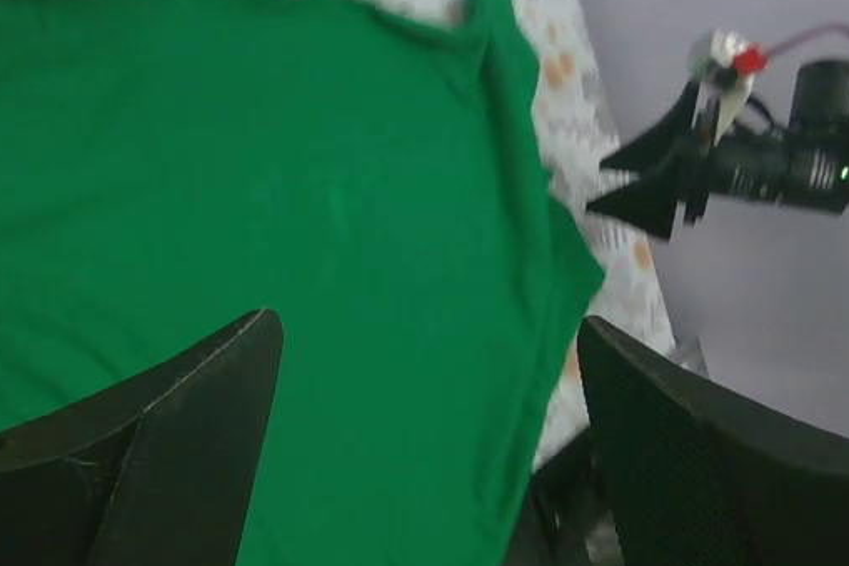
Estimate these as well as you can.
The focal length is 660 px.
**Question:** Are the gripper fingertips closer than 20 centimetres to the t-shirt near 162,149? Return a boolean.
**Answer:** false

